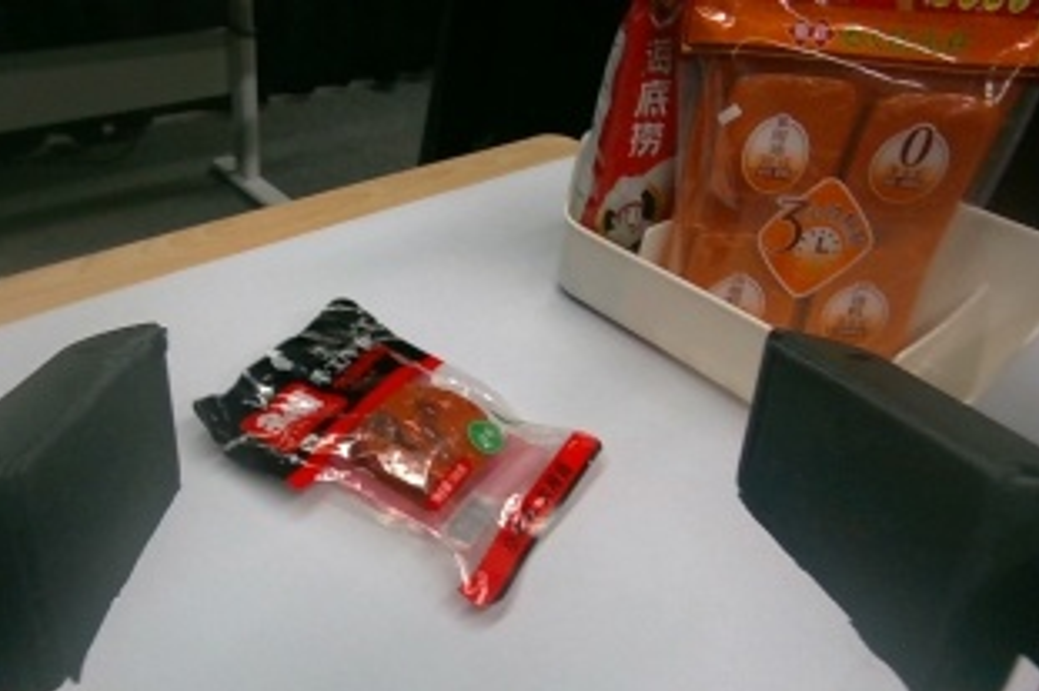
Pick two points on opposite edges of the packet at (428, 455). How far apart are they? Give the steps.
Physical span ≈ 15.6 cm
Opposite edges: (265, 357), (551, 530)
Span in the image = √((551 - 265)² + (530 - 357)²) = 334 px
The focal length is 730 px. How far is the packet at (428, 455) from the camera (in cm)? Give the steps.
Distance = focal length · physical span / span in the image = 730 · 15.6 / 334 = 34.1 cm
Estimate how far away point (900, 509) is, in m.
0.076
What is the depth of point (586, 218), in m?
0.406
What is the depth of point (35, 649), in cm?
7.0
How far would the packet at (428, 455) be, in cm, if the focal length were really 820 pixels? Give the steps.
Distance = focal length · physical span / span in the image = 820 · 15.6 / 334 = 38.3 cm
